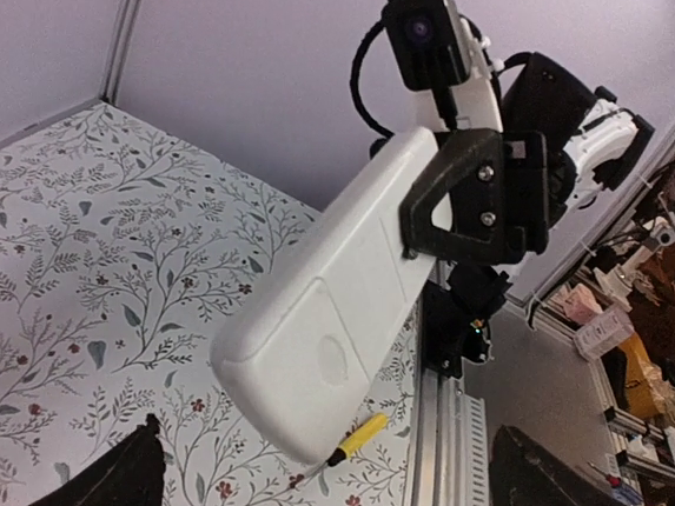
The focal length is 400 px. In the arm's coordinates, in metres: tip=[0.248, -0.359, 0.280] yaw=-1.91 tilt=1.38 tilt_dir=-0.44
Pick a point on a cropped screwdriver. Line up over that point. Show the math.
Cropped screwdriver: at (372, 426)
Spot straight below the gripper: (315, 462)
Gap right in the picture: about 0.180 m
Gap up in the picture: about 0.166 m
Picture right, in the arm's axes = (cos(yaw), sin(yaw)) = (cos(-1.91), sin(-1.91)) = (-0.333, -0.943)
Picture up, in the arm's axes = (-sin(yaw), cos(yaw)) = (0.943, -0.333)
Move = gap right * picture right + gap up * picture up = 0.180 * (-0.333, -0.943) + 0.166 * (0.943, -0.333) = (0.097, -0.225) m
Goal = tip + move = (0.248, -0.359) + (0.097, -0.225) = (0.345, -0.584) m
Length of the move = sqrt(0.097^2 + (-0.225)^2) = 0.245 m
Lined up before the move (within 0.02 m)? 0.245 >= 0.02, so no
